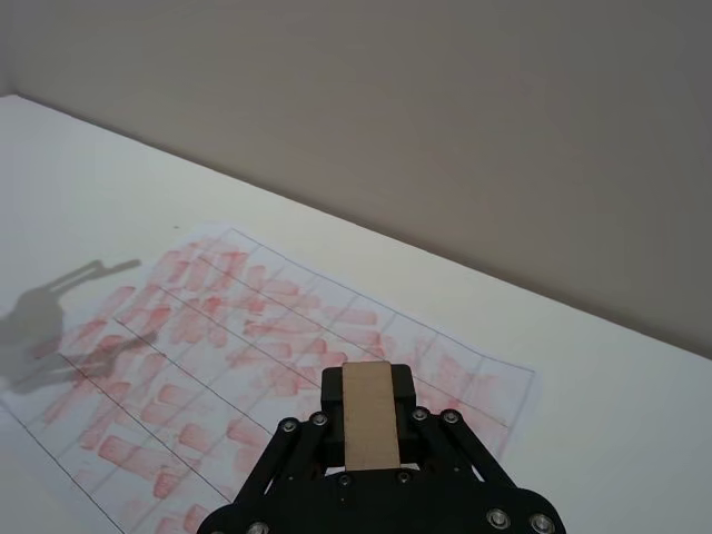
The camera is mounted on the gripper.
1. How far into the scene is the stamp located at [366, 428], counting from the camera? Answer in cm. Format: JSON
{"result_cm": 14.4}
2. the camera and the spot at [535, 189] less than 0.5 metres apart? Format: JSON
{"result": true}
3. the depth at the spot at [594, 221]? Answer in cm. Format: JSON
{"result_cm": 26.5}
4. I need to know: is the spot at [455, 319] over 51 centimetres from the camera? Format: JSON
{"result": false}
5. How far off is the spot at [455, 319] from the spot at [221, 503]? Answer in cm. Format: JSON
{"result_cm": 17.8}
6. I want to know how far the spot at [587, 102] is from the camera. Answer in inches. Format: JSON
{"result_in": 9.0}
